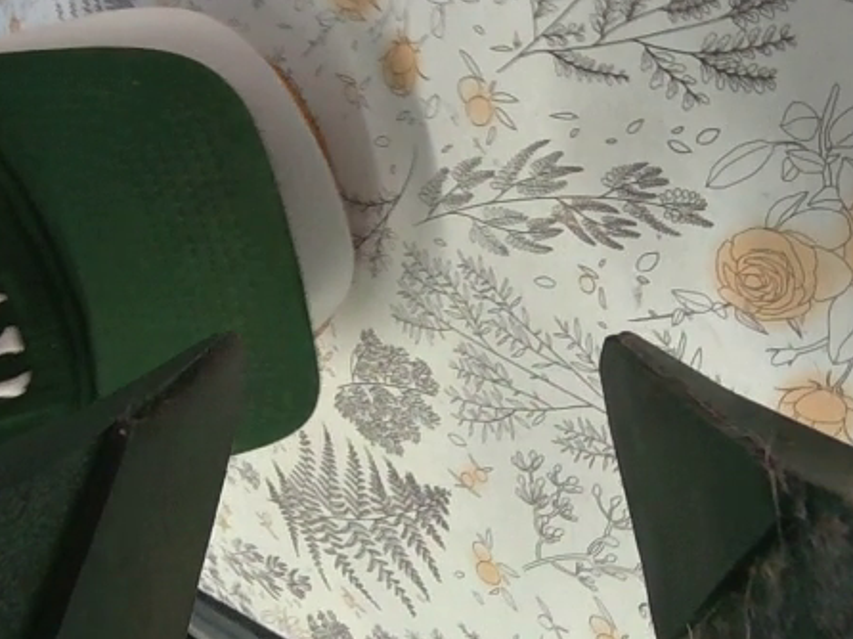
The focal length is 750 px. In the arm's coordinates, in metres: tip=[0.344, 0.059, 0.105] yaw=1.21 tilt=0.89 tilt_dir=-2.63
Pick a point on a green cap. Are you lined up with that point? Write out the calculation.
Green cap: pixel (39, 222)
Spot straight below the gripper: (662, 227)
Gap right in the image ≈ -0.135 m
Gap up in the image ≈ 0.000 m
Image right, in the arm's axes = (cos(yaw), sin(yaw)) = (cos(1.21), sin(1.21)) = (0.353, 0.936)
Image up, in the arm's axes = (-sin(yaw), cos(yaw)) = (-0.936, 0.353)
Move = gap right × image right + gap up × image up = -0.135 × (0.353, 0.936) + 0.000 × (-0.936, 0.353) = (-0.048, -0.126) m
Goal = tip + move = (0.344, 0.059) + (-0.048, -0.126) = (0.296, -0.067) m
Distance to move = √((-0.048)² + (-0.126)²) = 0.135 m
Lined up (within 0.02 m)? 0.135 ≥ 0.02, so no
